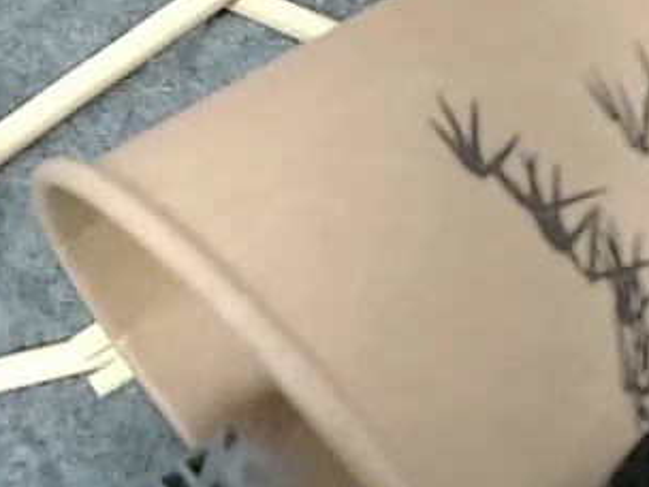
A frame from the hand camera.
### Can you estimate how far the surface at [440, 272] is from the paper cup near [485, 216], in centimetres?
0.7 cm.

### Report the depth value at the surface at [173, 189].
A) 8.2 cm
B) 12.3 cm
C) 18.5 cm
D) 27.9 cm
A)

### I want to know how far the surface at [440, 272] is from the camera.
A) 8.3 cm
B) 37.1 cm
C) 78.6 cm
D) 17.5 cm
A)

